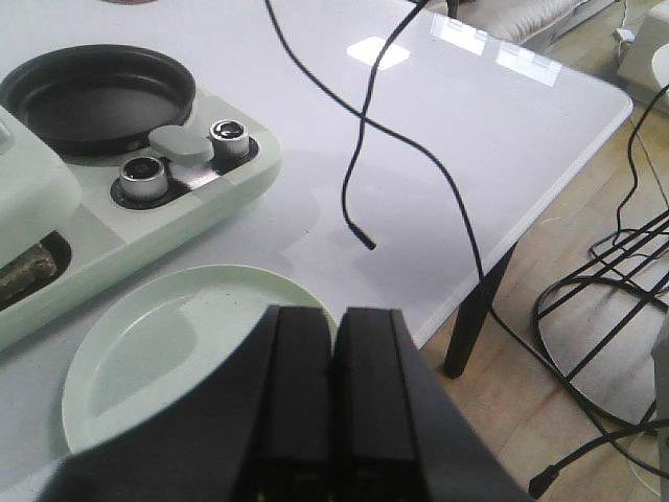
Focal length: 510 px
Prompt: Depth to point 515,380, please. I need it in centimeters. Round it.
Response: I'd say 132 cm.

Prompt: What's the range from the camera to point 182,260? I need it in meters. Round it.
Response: Point 182,260 sits about 0.44 m away.

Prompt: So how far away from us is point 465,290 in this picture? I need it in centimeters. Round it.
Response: Somewhere near 45 cm.

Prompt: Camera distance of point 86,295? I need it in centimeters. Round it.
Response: Around 36 cm.

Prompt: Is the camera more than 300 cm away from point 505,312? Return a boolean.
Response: False

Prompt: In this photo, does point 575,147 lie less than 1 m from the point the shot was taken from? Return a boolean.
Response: True

